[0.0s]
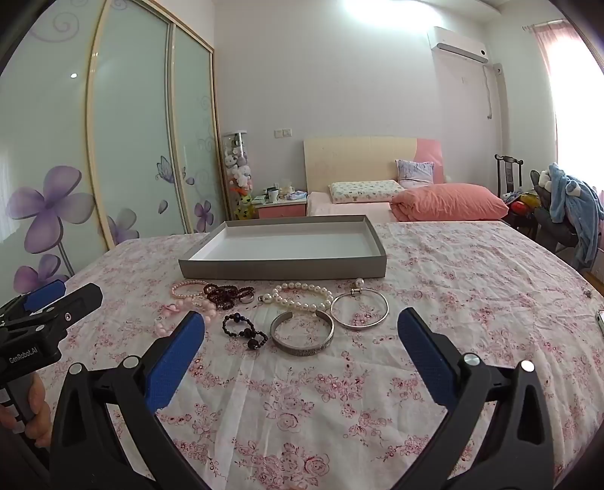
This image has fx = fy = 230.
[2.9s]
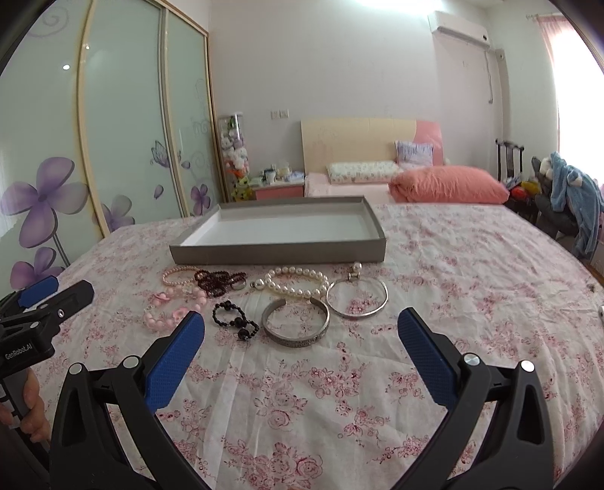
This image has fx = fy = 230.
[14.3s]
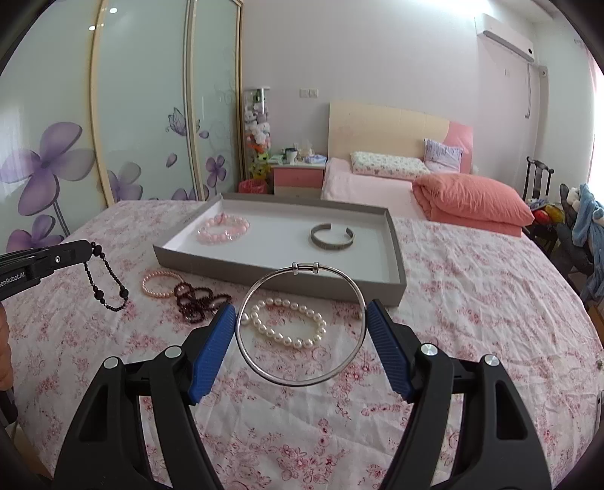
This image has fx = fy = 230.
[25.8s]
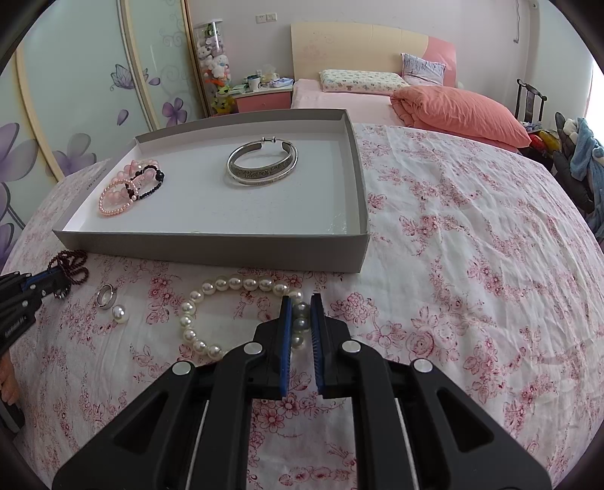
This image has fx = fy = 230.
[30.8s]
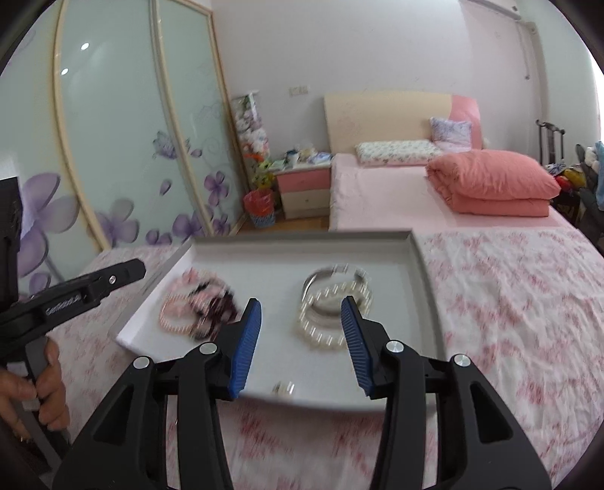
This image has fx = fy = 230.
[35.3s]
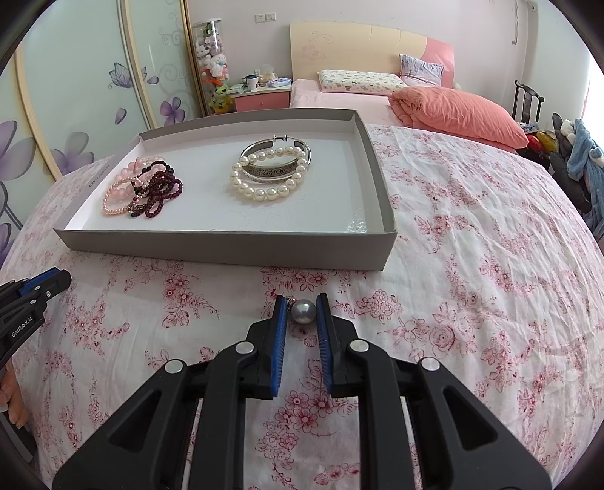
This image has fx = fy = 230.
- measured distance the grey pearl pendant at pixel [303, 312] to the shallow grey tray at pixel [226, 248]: 5.7 centimetres
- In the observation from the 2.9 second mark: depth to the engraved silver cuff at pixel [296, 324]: 22.1 centimetres
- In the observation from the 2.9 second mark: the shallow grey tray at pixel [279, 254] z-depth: 31.5 centimetres
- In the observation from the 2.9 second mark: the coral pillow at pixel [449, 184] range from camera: 106.9 centimetres
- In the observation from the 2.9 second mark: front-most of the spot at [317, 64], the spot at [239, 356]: the spot at [239, 356]
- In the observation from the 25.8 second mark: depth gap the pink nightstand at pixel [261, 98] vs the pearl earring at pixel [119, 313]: 143.0 centimetres
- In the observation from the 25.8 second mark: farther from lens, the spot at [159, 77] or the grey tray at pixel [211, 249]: the spot at [159, 77]
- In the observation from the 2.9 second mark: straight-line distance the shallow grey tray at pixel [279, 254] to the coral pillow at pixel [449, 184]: 118.6 centimetres
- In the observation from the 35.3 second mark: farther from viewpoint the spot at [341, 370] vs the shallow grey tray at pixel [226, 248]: the shallow grey tray at pixel [226, 248]
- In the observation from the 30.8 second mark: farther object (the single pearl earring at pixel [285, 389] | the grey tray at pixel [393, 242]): the grey tray
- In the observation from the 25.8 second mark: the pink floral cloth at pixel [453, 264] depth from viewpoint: 13.9 centimetres
